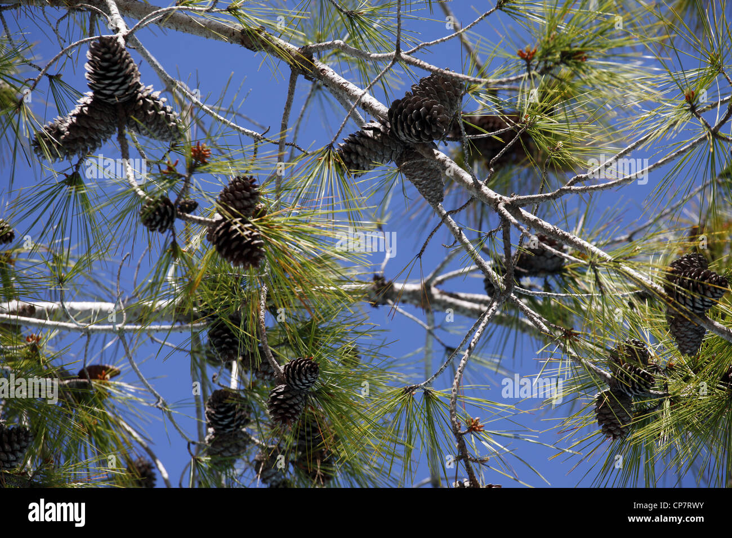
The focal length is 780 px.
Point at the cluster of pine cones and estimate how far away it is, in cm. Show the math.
Pixel: (107, 107)
Endpoints: (36, 153), (150, 85)
Apparent size = √((150 - 36)² + (153 - 85)²) = 133 px
Physical size ≈ 12.0 cm
Distance = focal length × physical size / apparent size = 780 × 12.0 / 133 = 70.4 cm
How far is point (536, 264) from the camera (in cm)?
104.9
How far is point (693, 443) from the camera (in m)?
0.787
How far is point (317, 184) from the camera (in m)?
0.741
